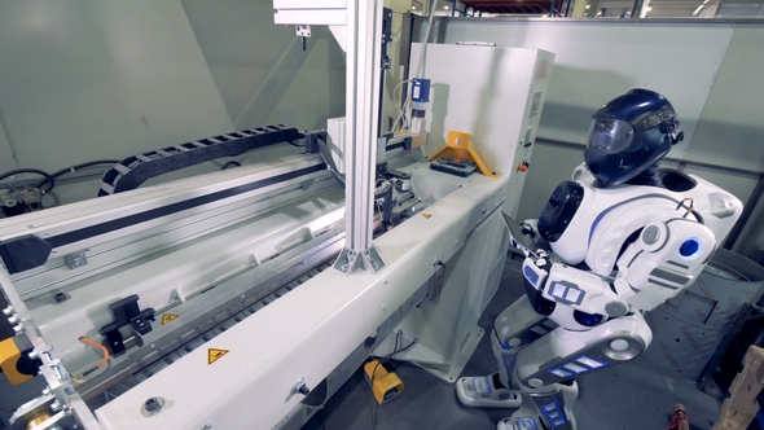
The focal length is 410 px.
Can you estimate how wide the blue robot helmet at column 631, row 136 actually is? Roughly is fine.

Approximately 23 centimeters

Report the depth value at the blue robot helmet at column 631, row 136. Roughly is fine.

Approximately 123 centimeters

